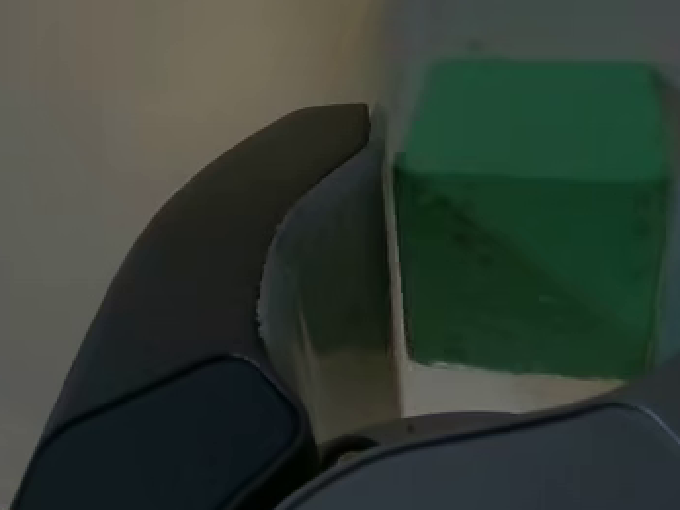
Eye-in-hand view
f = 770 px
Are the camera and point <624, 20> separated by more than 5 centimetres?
yes

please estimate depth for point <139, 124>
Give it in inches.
6.5 inches

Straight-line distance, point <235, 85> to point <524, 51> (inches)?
2.3 inches

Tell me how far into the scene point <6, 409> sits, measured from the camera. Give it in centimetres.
24.6 centimetres

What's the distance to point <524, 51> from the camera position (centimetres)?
13.6 centimetres

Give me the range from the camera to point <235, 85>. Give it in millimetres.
154 millimetres

